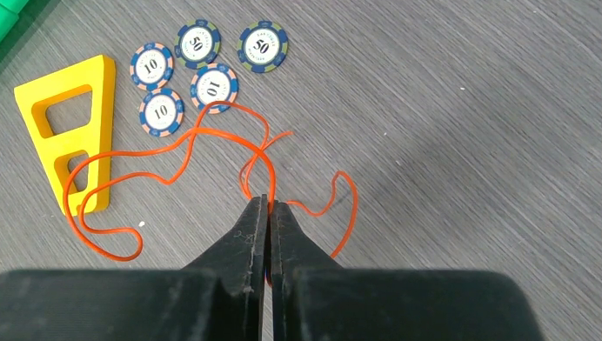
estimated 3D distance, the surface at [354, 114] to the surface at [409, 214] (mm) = 79
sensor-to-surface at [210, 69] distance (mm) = 292
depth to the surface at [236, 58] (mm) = 291
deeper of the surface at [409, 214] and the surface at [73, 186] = surface at [73, 186]
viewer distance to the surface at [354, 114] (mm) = 272
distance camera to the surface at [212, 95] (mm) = 291
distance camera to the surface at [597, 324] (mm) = 240
